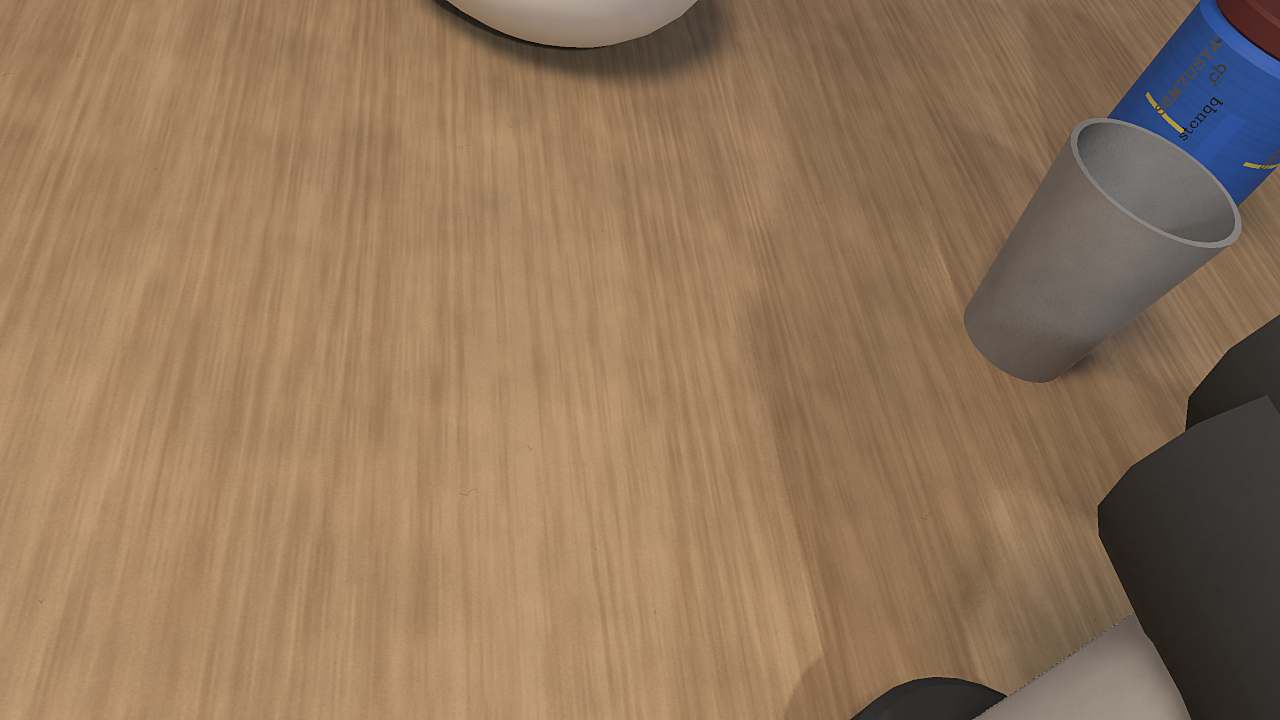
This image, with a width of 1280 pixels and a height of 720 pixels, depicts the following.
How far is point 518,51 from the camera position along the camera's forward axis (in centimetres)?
52.2

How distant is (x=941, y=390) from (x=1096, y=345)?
0.07 metres

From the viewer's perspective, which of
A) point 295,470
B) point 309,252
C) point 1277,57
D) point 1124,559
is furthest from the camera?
point 1277,57

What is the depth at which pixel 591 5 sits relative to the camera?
0.47 meters

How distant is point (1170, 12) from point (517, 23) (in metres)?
0.62

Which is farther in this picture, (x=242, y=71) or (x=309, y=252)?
(x=242, y=71)

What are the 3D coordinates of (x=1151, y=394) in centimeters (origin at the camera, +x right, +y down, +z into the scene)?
(25.5, 1.7, 50.0)

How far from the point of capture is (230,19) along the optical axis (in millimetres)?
470

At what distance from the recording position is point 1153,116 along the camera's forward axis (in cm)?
53.0

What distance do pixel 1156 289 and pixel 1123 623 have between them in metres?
0.23

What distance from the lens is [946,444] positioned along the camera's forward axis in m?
0.43

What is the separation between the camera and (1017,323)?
45.7 centimetres

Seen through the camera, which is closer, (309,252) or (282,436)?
(282,436)

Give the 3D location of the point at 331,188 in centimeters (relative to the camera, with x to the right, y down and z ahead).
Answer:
(-12.9, -7.2, 42.1)

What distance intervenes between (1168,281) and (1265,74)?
15.1 cm

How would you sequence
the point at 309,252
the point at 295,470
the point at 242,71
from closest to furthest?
the point at 295,470 → the point at 309,252 → the point at 242,71

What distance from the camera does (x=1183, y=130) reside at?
51.8cm

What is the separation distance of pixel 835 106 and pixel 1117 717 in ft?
1.41

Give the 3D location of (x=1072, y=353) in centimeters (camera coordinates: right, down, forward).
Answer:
(19.7, -0.3, 45.8)

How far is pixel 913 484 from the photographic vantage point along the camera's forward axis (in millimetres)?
414

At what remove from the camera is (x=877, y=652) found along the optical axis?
35.8cm

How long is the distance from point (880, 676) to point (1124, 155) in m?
0.26

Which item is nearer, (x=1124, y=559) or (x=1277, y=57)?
(x=1124, y=559)
